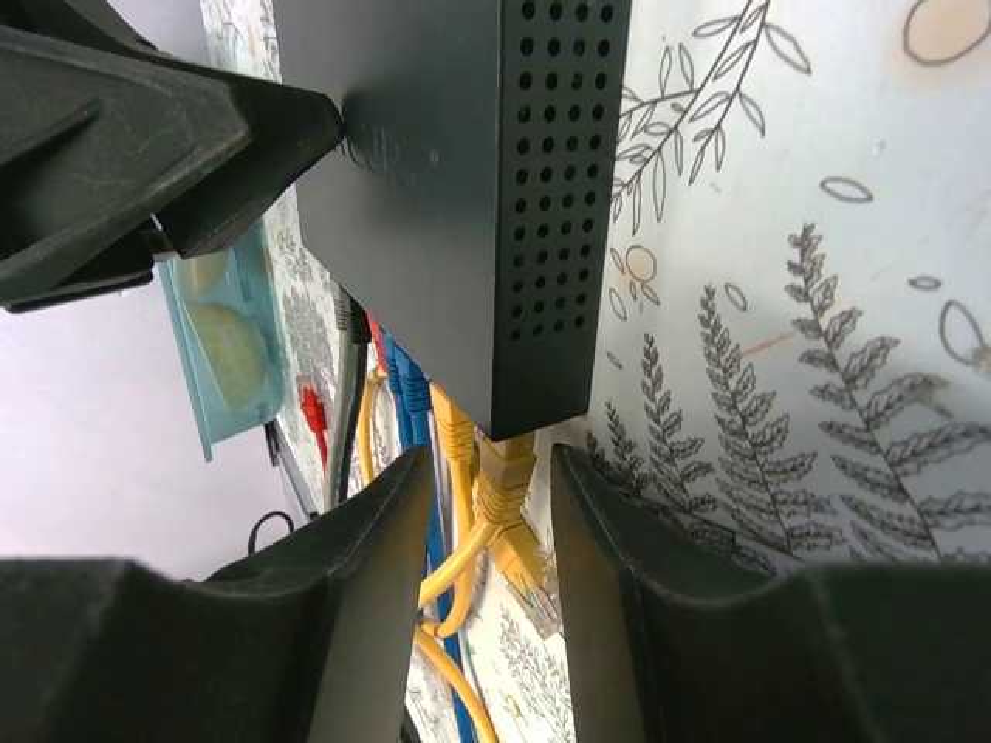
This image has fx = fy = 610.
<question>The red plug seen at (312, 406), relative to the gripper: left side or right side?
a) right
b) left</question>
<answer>b) left</answer>
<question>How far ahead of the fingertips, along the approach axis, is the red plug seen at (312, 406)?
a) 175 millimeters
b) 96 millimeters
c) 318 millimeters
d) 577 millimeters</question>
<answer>a) 175 millimeters</answer>
